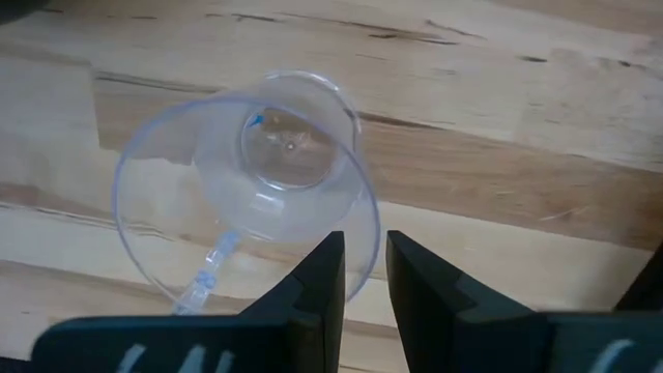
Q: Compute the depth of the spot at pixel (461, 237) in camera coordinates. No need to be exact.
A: around 185 millimetres
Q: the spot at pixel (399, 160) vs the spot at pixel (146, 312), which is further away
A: the spot at pixel (146, 312)
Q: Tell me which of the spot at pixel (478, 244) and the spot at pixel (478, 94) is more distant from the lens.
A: the spot at pixel (478, 244)
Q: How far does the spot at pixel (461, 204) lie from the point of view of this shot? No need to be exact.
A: around 177 millimetres
